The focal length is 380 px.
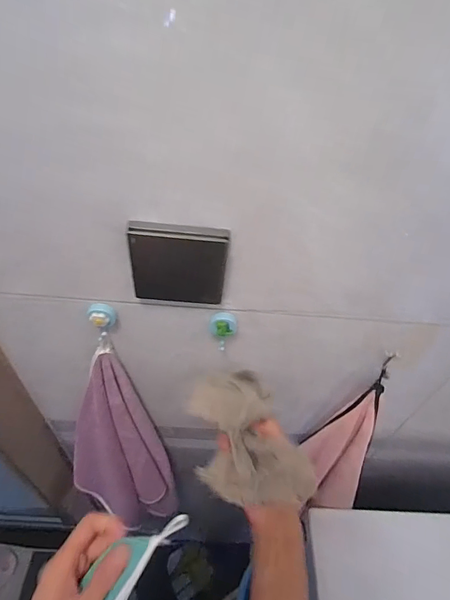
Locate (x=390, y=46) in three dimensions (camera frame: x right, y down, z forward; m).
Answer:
(0.097, -0.148, 0.223)

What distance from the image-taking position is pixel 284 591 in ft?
1.247

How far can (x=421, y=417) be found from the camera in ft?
3.038

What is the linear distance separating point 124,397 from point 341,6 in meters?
0.449

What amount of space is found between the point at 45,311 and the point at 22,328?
0.042m

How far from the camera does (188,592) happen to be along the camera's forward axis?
1.233 meters

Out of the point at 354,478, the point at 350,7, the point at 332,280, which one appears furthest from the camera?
the point at 354,478

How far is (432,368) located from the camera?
462 mm

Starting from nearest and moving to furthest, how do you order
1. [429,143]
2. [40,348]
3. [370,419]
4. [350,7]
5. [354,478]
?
1. [350,7]
2. [429,143]
3. [40,348]
4. [370,419]
5. [354,478]

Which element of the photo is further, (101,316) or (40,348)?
(40,348)

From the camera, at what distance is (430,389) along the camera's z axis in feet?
1.652

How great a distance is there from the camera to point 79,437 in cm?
56.9

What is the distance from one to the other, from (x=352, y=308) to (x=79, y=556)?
34.7cm

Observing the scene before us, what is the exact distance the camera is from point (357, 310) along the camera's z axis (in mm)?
396

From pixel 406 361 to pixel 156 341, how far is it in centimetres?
29.4

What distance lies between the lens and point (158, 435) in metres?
0.606

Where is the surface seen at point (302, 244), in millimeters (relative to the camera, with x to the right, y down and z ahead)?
(69, -49, 336)

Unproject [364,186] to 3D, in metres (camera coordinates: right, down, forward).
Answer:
(0.106, -0.086, 0.290)

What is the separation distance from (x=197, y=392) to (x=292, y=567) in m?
0.200

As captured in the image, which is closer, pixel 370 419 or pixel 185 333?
pixel 185 333

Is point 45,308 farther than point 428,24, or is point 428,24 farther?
point 45,308

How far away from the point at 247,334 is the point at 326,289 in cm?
10.6

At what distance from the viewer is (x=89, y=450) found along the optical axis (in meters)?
0.577
